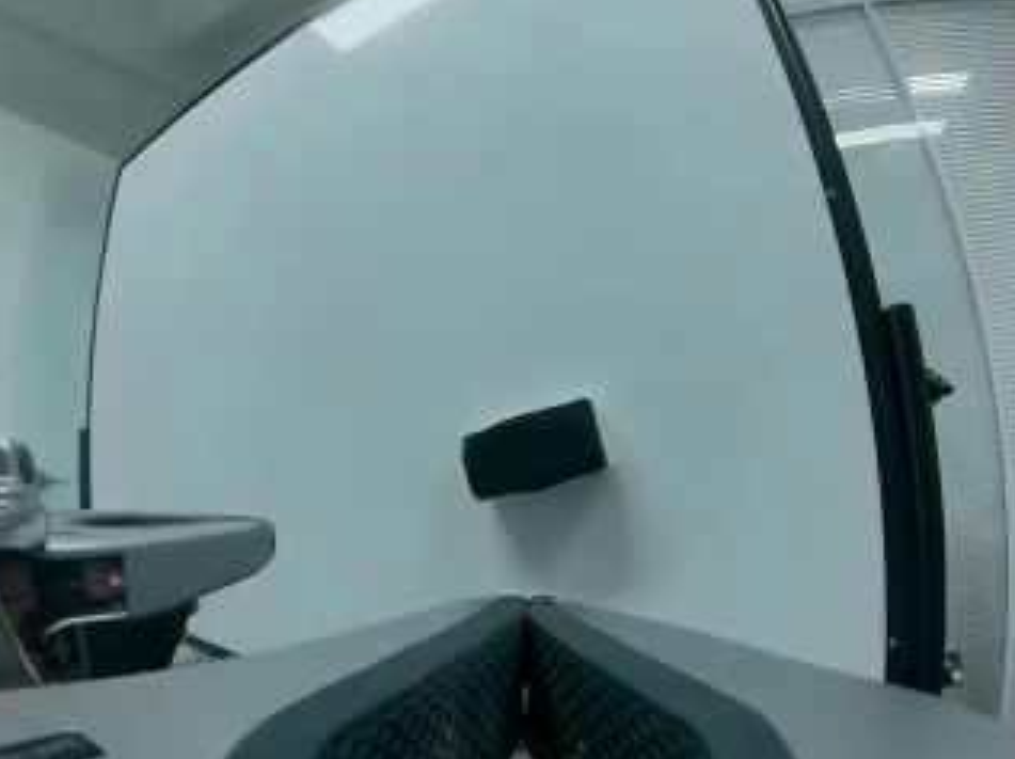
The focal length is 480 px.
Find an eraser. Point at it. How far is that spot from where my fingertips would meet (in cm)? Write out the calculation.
Where the fingertips would meet: at (501, 578), depth ≈ 10.7 cm
Eraser: at (536, 453), depth ≈ 33.2 cm
Ahead = object depth − fingertip depth = 33.2 − 10.7 = 22.5 cm
Right of the fingertips ≈ 1.1 cm
Down from the fingertips ≈ 1.8 cm
Total distance = √(ahead² + right² + down²) = √(22.5² + 1.1² + 1.8²) = 22.6 cm
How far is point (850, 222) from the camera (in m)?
0.300
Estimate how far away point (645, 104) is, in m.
0.374
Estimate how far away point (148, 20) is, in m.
1.837
